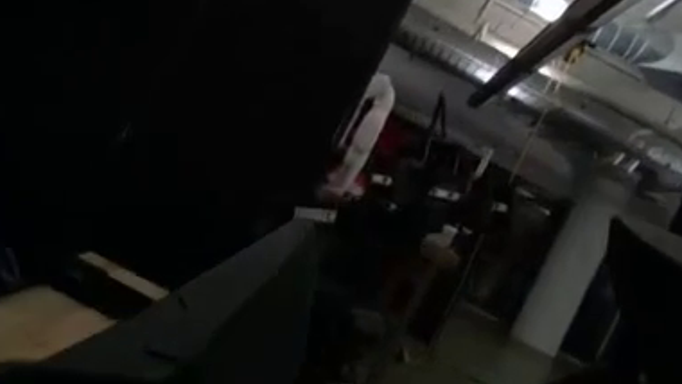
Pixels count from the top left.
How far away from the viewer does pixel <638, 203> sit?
5.13 m
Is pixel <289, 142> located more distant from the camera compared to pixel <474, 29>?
No
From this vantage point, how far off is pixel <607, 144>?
5.19 m
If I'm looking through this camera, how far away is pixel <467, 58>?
5.18 m
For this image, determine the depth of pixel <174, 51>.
1.59 m
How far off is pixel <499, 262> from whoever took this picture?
5.16 m
